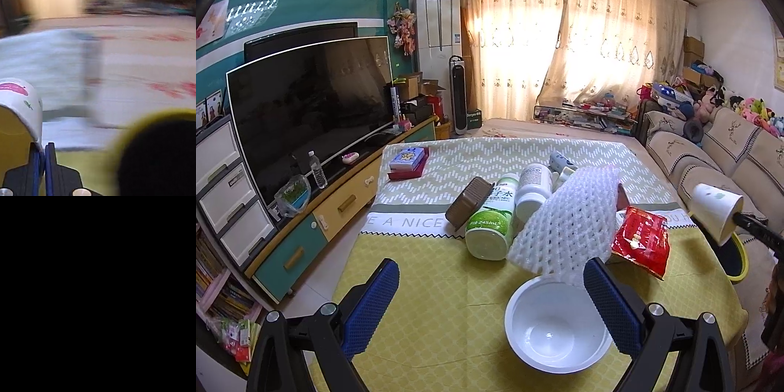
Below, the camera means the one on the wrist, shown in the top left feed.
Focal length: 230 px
[request] Could you estimate how far point (63, 99) is from the camera (cm)? Tell me briefly.
[reply] The depth is 30 centimeters.
[request] distance from camera to point (119, 7) (cm)? Tell me briefly.
[reply] Approximately 238 centimeters.
[request] Figure out whether point (102, 83) or point (35, 8) is nearer the camera. Tell me briefly.
[reply] It's point (102, 83).
[request] closer one? point (118, 60) / point (107, 24)
Tell me briefly.
[reply] The closer one is point (118, 60).
[request] Please verify whether the lens is less than 15 centimeters from point (38, 135).
[reply] yes
